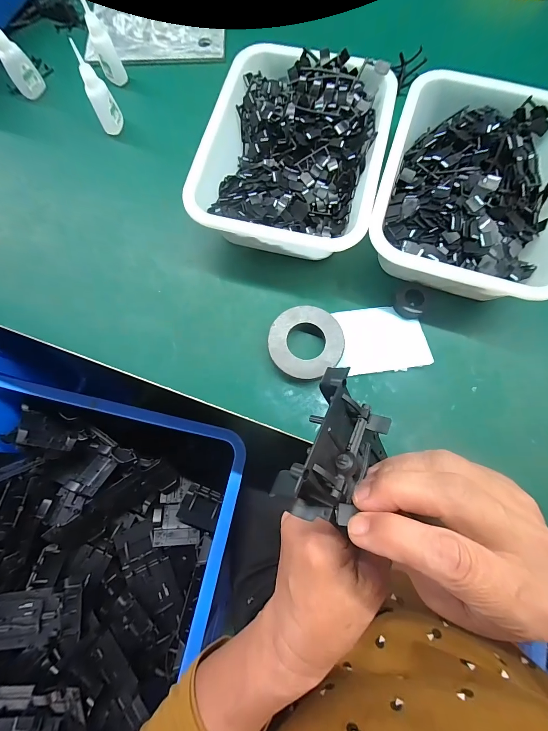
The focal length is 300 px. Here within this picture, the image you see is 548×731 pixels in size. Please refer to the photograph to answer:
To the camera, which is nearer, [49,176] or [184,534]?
[49,176]

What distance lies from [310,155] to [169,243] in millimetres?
190

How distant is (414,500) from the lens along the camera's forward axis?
0.448 feet

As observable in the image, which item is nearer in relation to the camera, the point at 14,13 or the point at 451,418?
the point at 451,418

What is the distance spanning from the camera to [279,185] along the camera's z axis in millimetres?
337

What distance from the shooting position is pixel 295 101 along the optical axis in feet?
1.147

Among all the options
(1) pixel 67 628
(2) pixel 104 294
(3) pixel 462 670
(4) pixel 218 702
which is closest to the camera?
(4) pixel 218 702

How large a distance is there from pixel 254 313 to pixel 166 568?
1.496 feet

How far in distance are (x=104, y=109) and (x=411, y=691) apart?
0.655 metres

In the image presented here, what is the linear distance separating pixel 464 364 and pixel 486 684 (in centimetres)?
26.0

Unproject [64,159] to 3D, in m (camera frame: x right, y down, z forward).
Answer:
(-0.282, -0.277, 0.402)

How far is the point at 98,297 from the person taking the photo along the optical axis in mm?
334

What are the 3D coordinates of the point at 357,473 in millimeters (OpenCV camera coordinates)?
(50, 64, 179)

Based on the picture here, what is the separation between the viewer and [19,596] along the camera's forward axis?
0.457 metres

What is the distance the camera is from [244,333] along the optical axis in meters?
0.325

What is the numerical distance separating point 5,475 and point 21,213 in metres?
0.396

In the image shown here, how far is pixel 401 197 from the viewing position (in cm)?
31.2

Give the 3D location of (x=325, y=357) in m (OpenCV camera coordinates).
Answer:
(0.052, -0.008, 0.300)

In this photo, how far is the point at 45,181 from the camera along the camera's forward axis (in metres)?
0.389

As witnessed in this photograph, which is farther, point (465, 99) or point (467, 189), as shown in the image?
point (465, 99)

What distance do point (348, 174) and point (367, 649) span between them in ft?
1.571

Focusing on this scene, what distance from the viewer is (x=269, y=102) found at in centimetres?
34.0

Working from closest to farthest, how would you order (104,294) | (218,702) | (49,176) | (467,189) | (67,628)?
(218,702), (467,189), (104,294), (49,176), (67,628)
